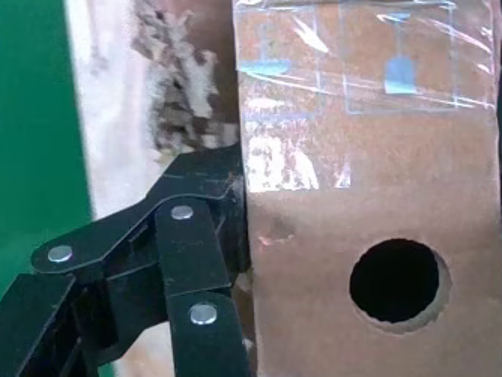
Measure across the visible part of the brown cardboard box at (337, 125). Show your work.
Real size ~ 5.2 cm
Edges: (242, 128), (495, 122)
Apparent size = sqrt((495 - 242)**2 + (128 - 122)**2) = 253 px
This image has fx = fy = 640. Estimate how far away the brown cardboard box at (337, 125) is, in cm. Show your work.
Distance = focal length * real size / apparent size = 640 * 5.2 / 253 = 13.2 cm
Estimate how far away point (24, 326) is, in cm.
9.6
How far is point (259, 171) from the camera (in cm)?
13.5
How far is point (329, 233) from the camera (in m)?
0.135
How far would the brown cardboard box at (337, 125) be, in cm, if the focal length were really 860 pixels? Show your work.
Distance = focal length * real size / apparent size = 860 * 5.2 / 253 = 17.7 cm
